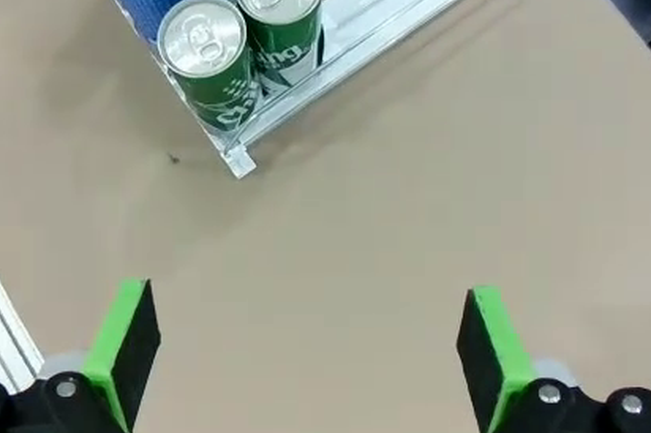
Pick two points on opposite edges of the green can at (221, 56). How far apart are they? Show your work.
Actual size ≈ 4.4 cm
Opposite edges: (179, 82), (246, 42)
Size in the image = sqrt((246 - 179)^2 + (82 - 42)^2) = 78 px
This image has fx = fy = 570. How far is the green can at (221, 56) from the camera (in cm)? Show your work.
Distance from the camera = focal length * actual size / size in the image = 570 * 4.4 / 78 = 32.2 cm
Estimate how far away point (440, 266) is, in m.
0.420
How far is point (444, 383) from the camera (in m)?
0.399
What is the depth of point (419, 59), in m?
0.461
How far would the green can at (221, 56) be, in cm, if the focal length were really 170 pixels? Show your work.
Distance from the camera = focal length * actual size / size in the image = 170 * 4.4 / 78 = 9.6 cm
